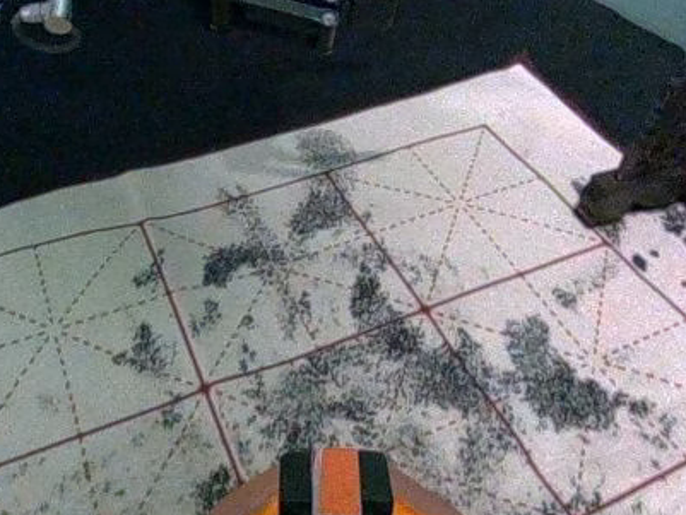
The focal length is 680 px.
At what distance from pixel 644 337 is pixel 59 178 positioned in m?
0.283

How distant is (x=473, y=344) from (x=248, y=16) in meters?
0.156

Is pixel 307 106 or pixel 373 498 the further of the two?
pixel 307 106

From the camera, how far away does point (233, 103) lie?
38.7 cm

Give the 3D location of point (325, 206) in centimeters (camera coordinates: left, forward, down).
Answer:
(0.9, 33.2, -2.5)

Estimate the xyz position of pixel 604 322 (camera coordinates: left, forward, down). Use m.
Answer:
(-0.109, 0.288, 0.027)

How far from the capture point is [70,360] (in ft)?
0.869

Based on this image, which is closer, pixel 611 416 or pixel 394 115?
pixel 611 416

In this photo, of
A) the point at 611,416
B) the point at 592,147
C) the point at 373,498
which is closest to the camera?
the point at 373,498

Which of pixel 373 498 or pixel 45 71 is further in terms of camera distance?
pixel 45 71

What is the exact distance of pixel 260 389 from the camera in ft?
0.855

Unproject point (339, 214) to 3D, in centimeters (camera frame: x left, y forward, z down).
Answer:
(0.2, 32.8, -2.1)

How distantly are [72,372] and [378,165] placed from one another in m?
0.183

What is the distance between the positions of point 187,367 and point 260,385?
0.031 meters

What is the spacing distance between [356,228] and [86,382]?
0.140 metres

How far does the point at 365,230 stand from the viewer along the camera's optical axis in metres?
0.322

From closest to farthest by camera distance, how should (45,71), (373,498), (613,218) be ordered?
1. (373,498)
2. (613,218)
3. (45,71)

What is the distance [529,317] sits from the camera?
0.289m

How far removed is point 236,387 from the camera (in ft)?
0.855

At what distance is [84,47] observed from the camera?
0.417 m

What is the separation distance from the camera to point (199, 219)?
1.055 ft

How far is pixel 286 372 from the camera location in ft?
0.876

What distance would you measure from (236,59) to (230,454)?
0.865ft
